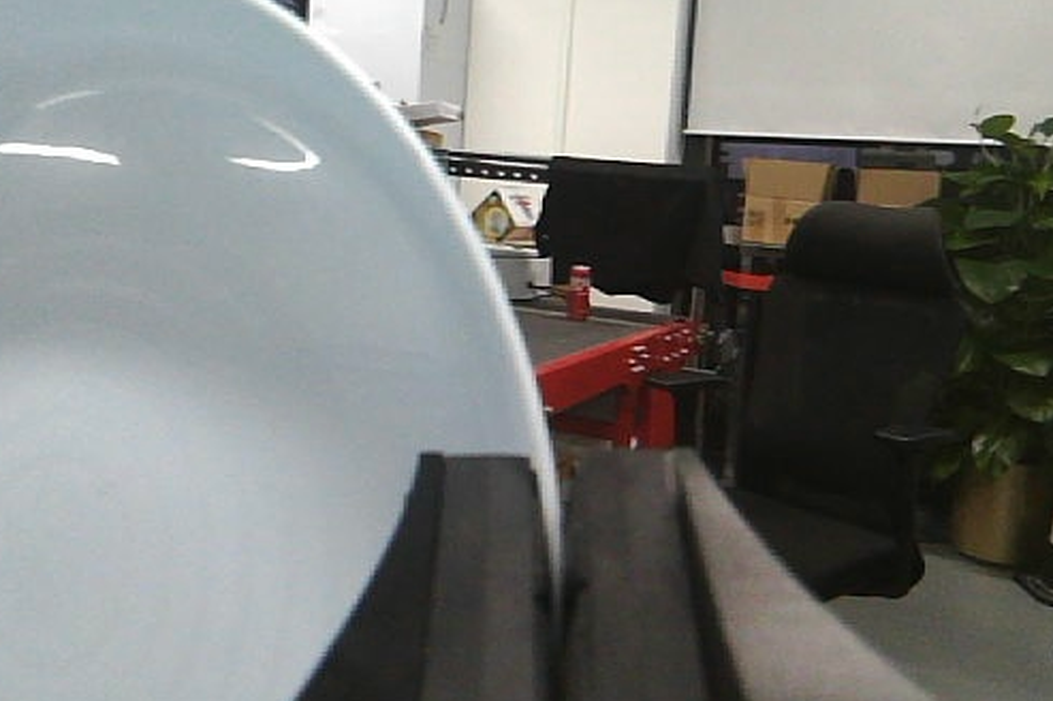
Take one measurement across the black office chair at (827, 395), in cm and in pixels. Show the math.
Physical size ≈ 40.2 cm
Edges: (741, 381), (931, 412)
Size in the image = sqrt((931 - 741)^2 + (412 - 381)^2) = 193 px
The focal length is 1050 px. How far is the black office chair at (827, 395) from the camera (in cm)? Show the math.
Depth = focal length * physical size / size in the image = 1050 * 40.2 / 193 = 218.7 cm
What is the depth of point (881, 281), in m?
2.164
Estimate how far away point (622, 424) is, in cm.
234.1
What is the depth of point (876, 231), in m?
2.141
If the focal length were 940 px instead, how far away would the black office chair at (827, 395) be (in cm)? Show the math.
Depth = focal length * physical size / size in the image = 940 * 40.2 / 193 = 195.8 cm
